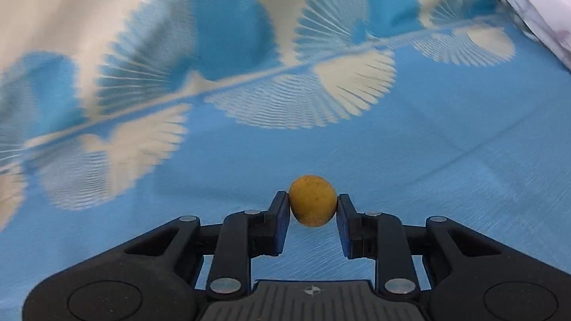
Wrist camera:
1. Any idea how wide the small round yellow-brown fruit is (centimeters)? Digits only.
2.1
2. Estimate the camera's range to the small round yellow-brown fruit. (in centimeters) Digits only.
12.7
